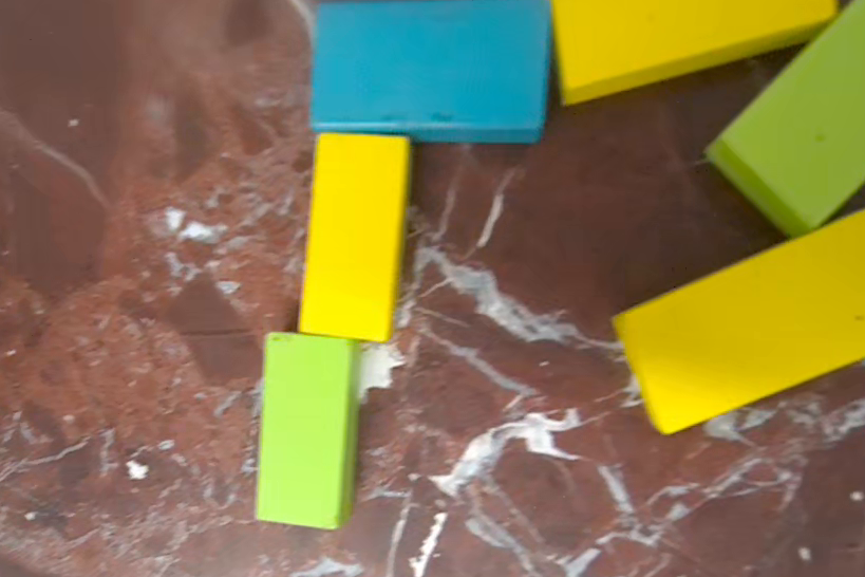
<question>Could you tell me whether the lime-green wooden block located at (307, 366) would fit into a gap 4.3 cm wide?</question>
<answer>Yes</answer>
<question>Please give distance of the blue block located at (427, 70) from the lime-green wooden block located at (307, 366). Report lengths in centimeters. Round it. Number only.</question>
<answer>8</answer>
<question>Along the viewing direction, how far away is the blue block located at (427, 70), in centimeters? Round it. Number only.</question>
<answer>18</answer>
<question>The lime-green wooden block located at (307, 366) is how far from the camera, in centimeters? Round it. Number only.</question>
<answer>20</answer>
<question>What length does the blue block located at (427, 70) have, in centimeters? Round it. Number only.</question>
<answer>6</answer>
